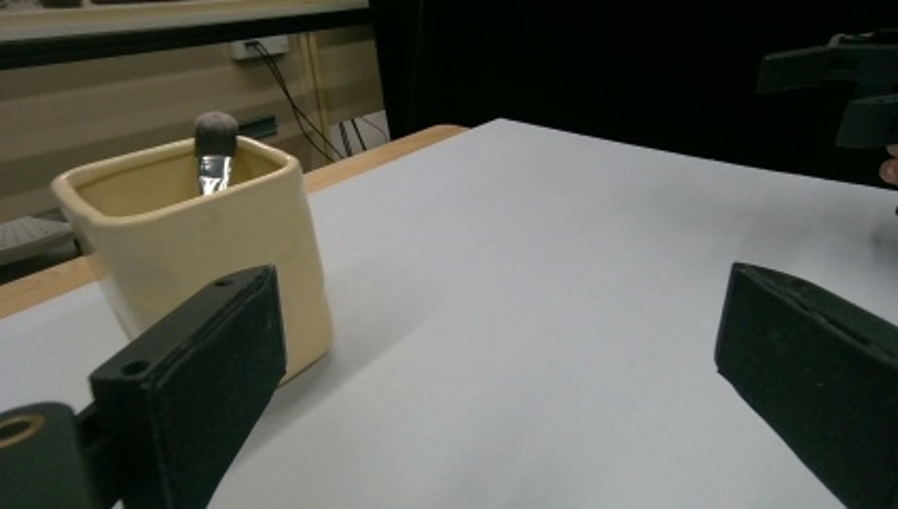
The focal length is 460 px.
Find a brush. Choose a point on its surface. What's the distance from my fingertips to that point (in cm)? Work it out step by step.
Where the fingertips would meet: pixel (488, 285), depth ≈ 11.4 cm
Brush: pixel (217, 124), depth ≈ 22.6 cm
Ahead = object depth - fingertip depth = 22.6 - 11.4 = 11.2 cm
Right of the fingertips ≈ -12.5 cm
Down from the fingertips ≈ -7.2 cm
Straight-line distance = sqrt(ahead^2 + right^2 + down^2) = sqrt(11.2^2 + (-12.5)^2 + (-7.2)^2) = 18.3 cm
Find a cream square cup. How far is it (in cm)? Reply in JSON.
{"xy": [166, 238], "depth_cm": 16.3}
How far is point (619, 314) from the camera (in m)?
0.275
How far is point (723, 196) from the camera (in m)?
0.407
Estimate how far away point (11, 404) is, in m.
0.229
